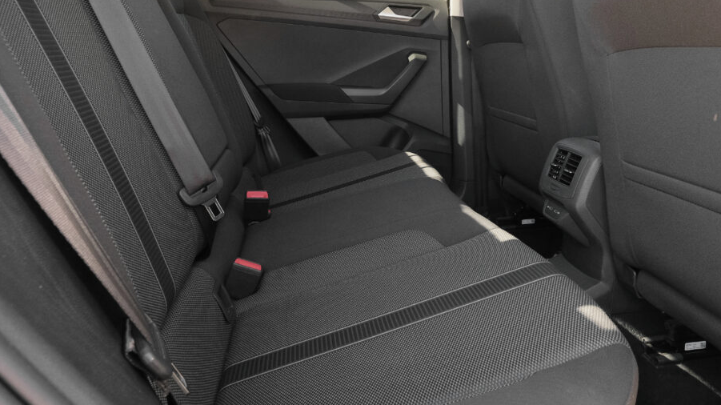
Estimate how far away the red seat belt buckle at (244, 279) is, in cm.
80.5
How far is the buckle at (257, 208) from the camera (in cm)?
108.0
